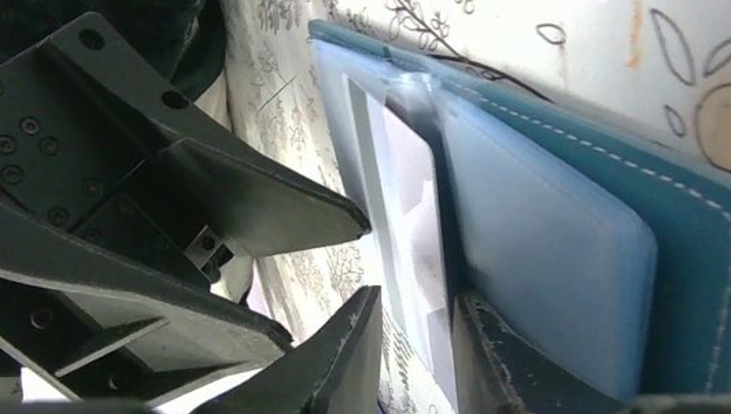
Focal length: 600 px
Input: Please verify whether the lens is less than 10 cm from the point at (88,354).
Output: No
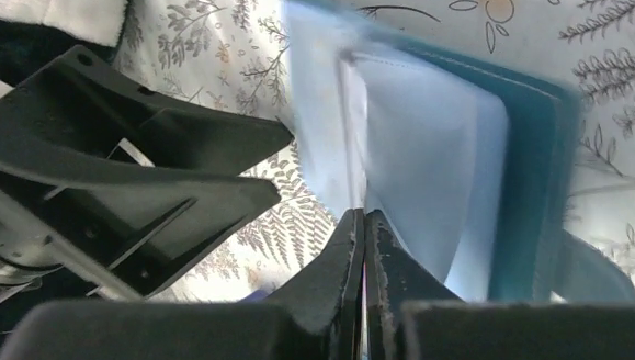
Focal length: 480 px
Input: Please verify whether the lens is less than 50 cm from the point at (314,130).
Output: Yes
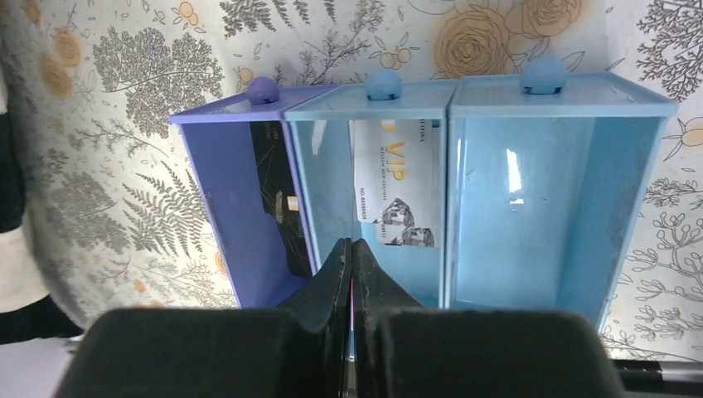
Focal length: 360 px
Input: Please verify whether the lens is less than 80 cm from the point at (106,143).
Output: Yes
